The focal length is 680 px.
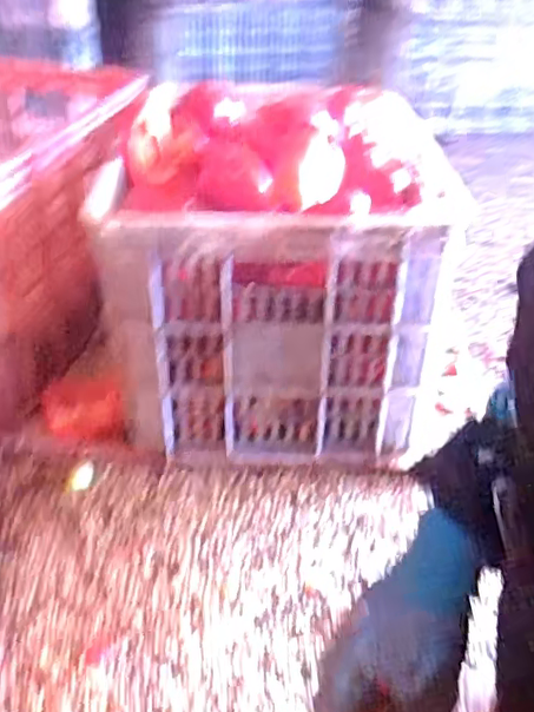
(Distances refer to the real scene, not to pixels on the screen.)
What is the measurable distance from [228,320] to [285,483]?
0.20 meters

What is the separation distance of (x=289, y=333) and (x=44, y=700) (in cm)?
38.2

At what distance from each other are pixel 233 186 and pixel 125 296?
0.489ft

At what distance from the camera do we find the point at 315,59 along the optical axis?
1.77 m

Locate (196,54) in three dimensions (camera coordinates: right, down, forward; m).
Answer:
(-0.169, -0.719, 1.628)

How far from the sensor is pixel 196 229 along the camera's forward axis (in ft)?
1.98

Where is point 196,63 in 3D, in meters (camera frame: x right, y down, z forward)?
(-0.173, -0.716, 1.667)

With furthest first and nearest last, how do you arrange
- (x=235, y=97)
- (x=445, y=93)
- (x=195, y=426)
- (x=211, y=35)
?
(x=445, y=93)
(x=211, y=35)
(x=235, y=97)
(x=195, y=426)

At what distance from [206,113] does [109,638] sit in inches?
25.27

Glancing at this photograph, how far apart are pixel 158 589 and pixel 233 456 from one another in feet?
0.56

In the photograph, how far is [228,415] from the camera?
72.4 cm

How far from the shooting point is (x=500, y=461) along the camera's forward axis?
1.354ft

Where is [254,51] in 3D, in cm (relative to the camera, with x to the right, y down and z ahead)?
(-3.1, -73.8, 165.1)

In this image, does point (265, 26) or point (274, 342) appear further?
point (265, 26)

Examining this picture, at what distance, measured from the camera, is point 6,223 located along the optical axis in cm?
71.9

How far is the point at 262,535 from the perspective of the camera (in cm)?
68.9

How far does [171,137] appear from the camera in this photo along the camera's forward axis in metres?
0.82

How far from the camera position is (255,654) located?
581 mm

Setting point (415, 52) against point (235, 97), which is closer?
point (235, 97)

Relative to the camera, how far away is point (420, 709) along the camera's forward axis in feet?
1.23

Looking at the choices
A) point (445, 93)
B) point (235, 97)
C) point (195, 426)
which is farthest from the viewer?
point (445, 93)

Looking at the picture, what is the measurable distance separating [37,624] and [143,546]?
4.58 inches

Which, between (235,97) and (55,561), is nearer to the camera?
(55,561)
